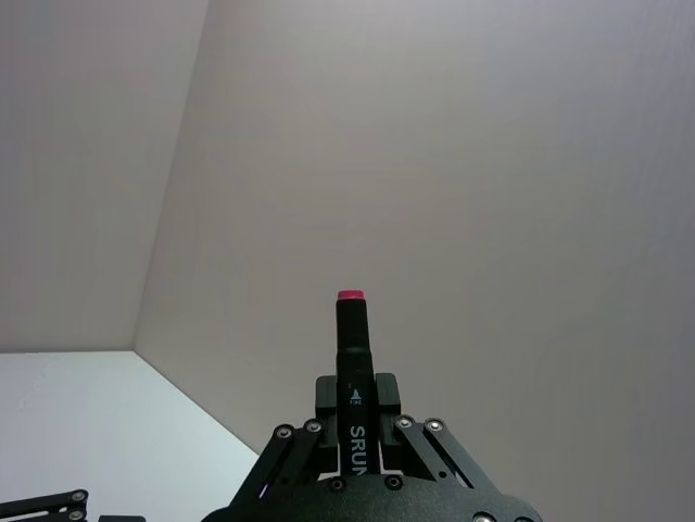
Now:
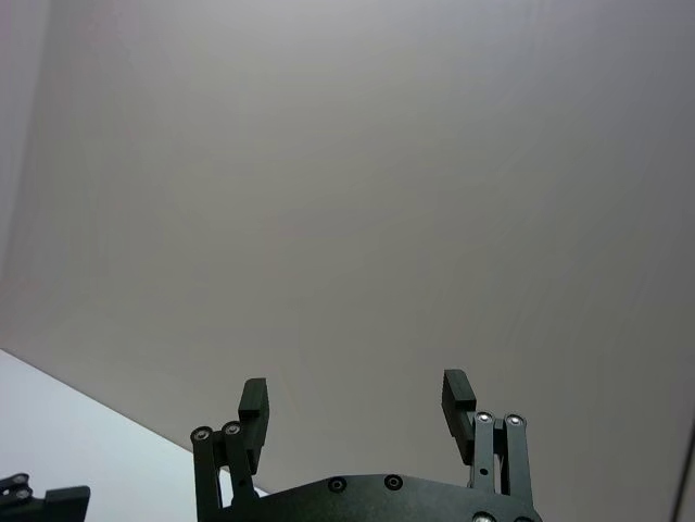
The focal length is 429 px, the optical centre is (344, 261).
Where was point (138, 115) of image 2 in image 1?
[261, 138]
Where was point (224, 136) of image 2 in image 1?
[339, 151]
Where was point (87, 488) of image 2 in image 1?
[142, 518]
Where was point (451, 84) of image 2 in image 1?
[606, 68]
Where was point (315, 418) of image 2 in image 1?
hidden
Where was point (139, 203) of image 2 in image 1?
[257, 222]
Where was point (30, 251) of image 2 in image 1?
[167, 268]
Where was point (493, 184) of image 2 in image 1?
[669, 187]
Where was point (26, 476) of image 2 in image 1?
[86, 493]
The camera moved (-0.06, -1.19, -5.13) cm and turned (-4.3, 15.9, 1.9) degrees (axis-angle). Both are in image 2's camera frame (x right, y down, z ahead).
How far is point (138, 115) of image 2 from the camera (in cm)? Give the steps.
Match in image 1: (261, 138)
Lens distortion: small
Corrected for the turn = (261, 138) rotated by (4.3, -15.9, -1.9) degrees = (117, 93)
Shift in y = 93 - 115 = -22 px
Pixels from centre = 93 - 261 = -168 px
Depth = (focal length * move down - pixels from centre * move ahead) / shift = (429 * (-1.19) - (-168) * (-5.13)) / (-22) = (-510.51 - 861.84) / (-22) = -1372.35 / (-22) = 62.4 cm
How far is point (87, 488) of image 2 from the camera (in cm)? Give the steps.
Match in image 1: (142, 518)
Lens distortion: small
Corrected for the turn = (142, 518) rotated by (4.3, -15.9, -1.9) degrees = (-5, 529)
Shift in x = -5 - 87 = -92 px
Pixels from centre = -5 - 344 = -349 px
Depth = (focal length * move right - pixels from centre * move ahead) / shift = (429 * (-0.06) - (-349) * (-5.13)) / (-92) = (-25.74 - 1790.37) / (-92) = -1816.11 / (-92) = 19.7 cm
